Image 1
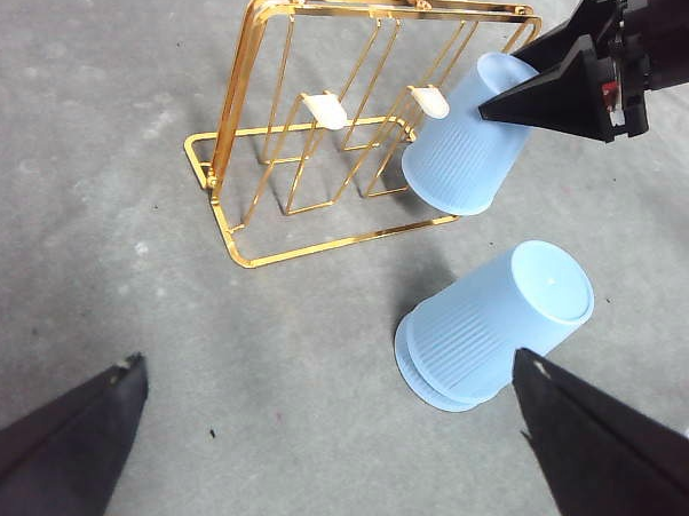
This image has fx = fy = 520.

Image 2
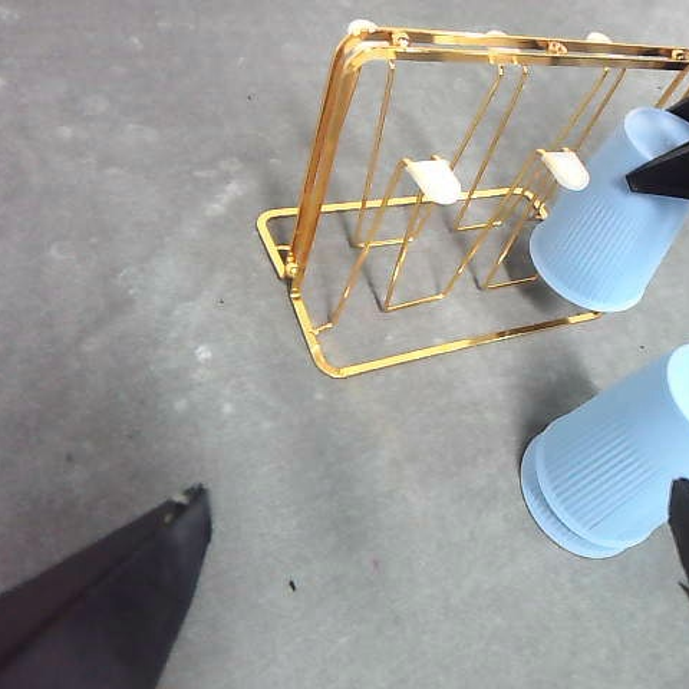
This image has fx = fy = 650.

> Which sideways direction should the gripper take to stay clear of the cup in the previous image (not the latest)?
left
